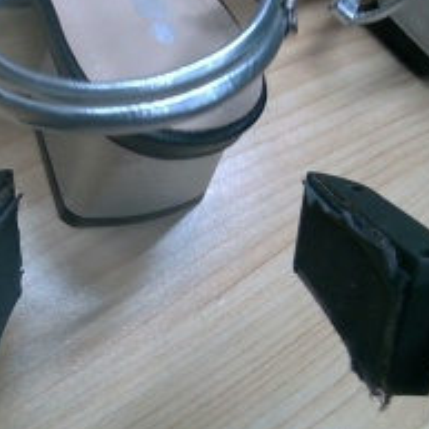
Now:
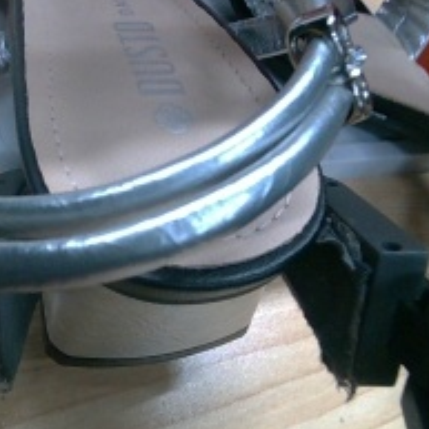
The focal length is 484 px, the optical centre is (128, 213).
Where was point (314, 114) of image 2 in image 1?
moved
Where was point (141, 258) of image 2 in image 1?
moved
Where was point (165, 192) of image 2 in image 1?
moved
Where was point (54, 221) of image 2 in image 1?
moved
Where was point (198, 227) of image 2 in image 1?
moved
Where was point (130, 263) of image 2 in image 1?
moved
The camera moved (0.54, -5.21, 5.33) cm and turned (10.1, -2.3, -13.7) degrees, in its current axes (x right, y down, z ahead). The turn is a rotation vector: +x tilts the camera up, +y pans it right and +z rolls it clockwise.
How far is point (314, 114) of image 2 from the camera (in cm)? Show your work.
Same point in image 1: it moved, so can't triangulate
Depth by eye ≈ 7.8 cm
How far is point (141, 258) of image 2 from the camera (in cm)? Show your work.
Same point in image 1: it moved, so can't triangulate
Depth by eye ≈ 6.6 cm
